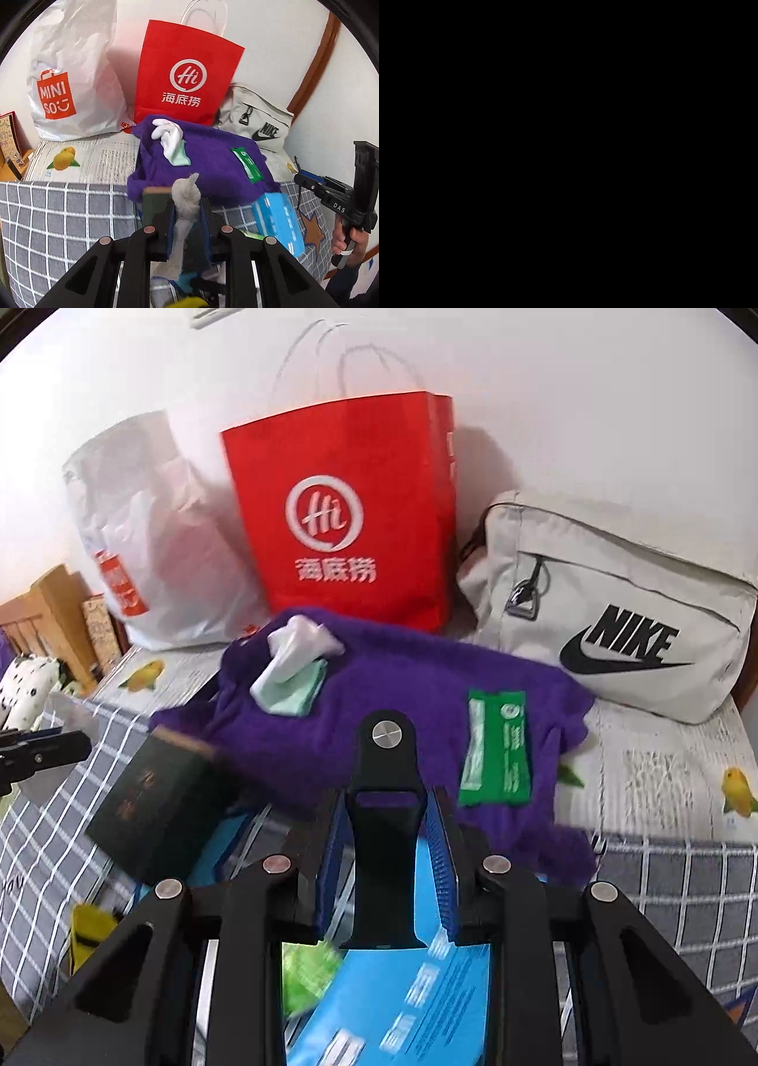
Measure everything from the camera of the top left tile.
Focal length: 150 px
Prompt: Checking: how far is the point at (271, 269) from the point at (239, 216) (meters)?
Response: Somewhere around 0.249 m.

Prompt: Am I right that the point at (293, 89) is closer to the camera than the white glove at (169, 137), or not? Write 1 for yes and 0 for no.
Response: 0

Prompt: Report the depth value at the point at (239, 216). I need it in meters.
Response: The camera is 0.277 m from the point at (239, 216).

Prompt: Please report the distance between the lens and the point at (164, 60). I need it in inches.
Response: Its depth is about 9.8 in.

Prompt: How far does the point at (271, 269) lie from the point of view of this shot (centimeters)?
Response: Roughly 4.6 cm from the viewpoint.

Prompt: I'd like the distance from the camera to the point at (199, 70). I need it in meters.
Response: The point at (199, 70) sits about 0.280 m away.

